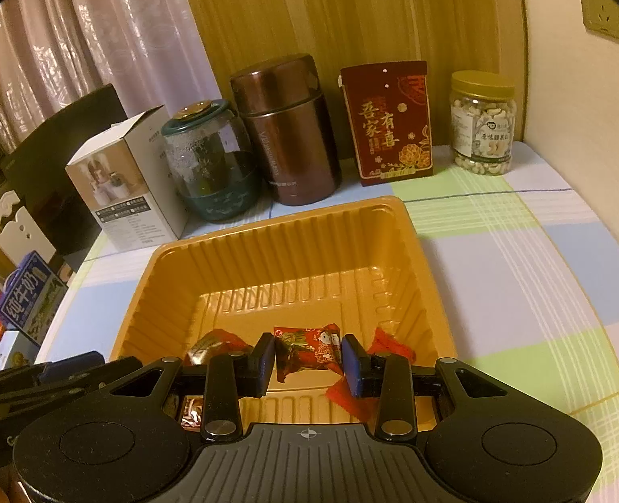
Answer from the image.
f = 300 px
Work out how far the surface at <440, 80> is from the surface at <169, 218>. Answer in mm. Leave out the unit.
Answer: 455
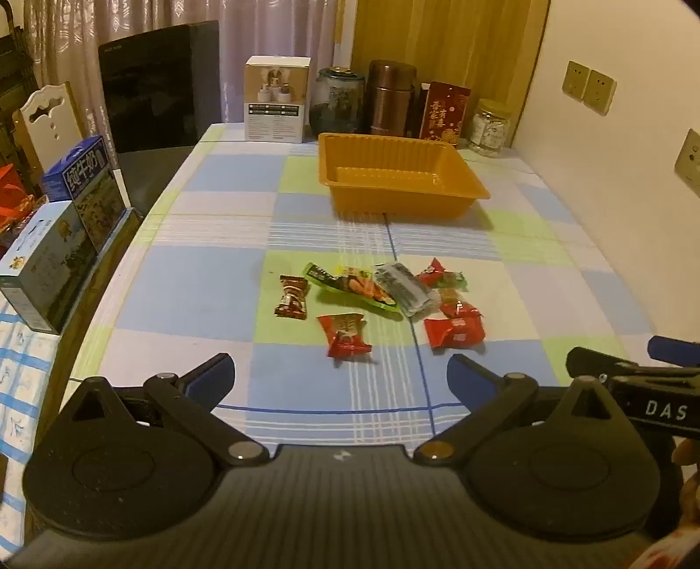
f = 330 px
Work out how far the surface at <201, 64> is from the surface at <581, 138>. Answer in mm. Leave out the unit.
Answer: 1002
